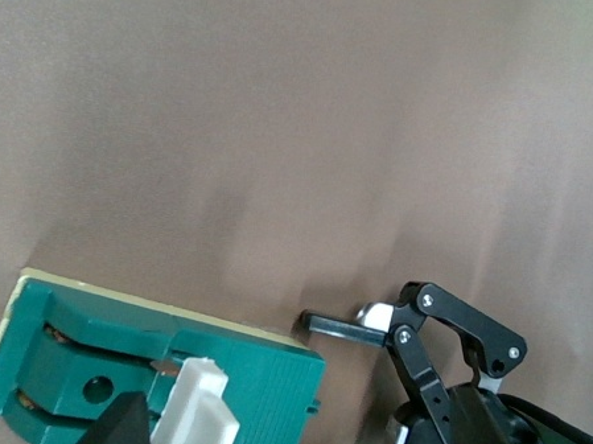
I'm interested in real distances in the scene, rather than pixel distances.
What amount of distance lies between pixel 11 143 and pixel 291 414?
0.147 metres

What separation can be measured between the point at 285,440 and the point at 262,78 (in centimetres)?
15.3

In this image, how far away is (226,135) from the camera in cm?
21.9

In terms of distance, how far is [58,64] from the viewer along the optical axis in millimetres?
189

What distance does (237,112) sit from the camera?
22.0cm

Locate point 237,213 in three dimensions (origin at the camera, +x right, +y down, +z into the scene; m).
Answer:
(-0.025, -0.004, 0.225)

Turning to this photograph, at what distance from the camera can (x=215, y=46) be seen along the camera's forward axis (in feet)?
0.698

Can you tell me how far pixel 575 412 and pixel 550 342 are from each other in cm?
6.6

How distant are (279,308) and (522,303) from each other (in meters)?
0.168

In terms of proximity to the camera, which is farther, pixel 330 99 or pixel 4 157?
pixel 330 99

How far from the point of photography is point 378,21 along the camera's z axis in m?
0.245

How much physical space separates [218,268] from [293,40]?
106 mm

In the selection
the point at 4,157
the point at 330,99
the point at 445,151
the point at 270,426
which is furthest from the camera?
the point at 445,151

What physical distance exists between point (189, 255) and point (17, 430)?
8.5 cm

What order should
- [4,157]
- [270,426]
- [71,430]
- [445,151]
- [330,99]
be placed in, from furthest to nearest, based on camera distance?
[445,151]
[330,99]
[270,426]
[4,157]
[71,430]

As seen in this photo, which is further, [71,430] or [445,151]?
[445,151]

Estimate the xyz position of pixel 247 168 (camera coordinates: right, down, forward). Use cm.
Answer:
(-2.1, -2.3, 22.5)

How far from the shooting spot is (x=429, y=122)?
0.266 metres

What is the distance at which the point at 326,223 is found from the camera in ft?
0.804

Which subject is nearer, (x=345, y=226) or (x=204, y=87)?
(x=204, y=87)

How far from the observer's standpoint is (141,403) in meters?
0.147

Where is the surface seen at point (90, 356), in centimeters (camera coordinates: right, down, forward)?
(-6.2, 4.0, 15.9)

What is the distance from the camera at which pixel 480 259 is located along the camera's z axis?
0.961 feet
